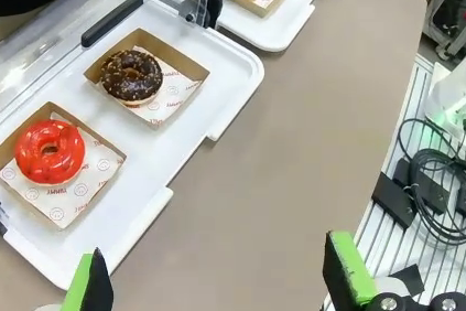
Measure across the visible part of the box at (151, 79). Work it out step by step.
True size ≈ 14.2 cm
Endpoints: (109, 49), (185, 103)
Size in pixels = √((185 - 109)² + (103 - 49)²) = 93 px
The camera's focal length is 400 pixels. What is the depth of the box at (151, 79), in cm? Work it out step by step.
Distance from the camera = focal length · true size / size in pixels = 400 · 14.2 / 93 = 61.1 cm
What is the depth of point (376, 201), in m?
0.71
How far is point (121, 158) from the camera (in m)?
0.53
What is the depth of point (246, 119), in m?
0.60
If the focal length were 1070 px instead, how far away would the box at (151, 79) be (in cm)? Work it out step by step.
Distance from the camera = focal length · true size / size in pixels = 1070 · 14.2 / 93 = 163.4 cm
